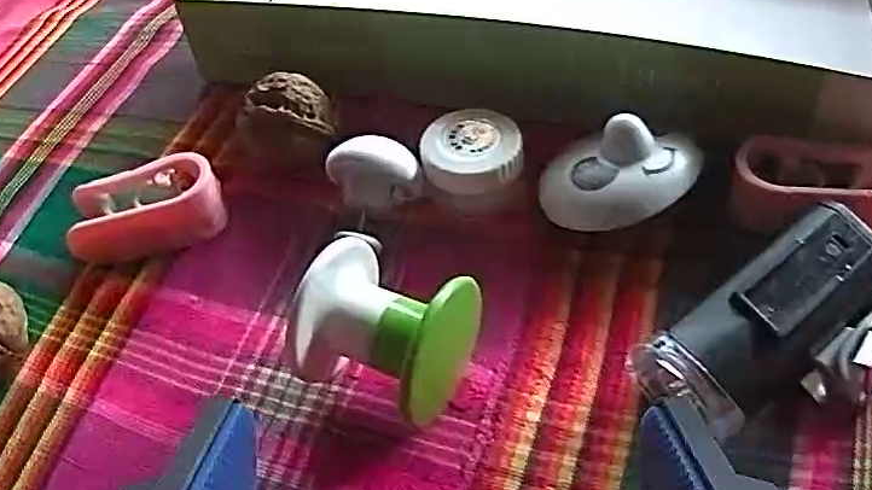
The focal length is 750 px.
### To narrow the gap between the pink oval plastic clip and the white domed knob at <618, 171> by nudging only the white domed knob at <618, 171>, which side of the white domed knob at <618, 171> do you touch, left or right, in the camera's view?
Right.

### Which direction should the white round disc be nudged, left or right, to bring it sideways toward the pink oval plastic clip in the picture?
Left.

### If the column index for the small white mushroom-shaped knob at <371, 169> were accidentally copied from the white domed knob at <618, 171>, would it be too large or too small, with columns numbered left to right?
Too large.

